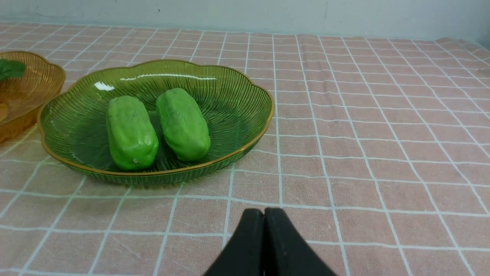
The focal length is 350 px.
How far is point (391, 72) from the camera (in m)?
0.592
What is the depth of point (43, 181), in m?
0.339
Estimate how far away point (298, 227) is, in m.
0.304
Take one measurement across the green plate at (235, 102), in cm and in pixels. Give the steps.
Actual span ≈ 24.1 cm
Edge pixels: (41, 142), (273, 103)
Apparent span = √((273 - 41)² + (142 - 103)²) = 235 px
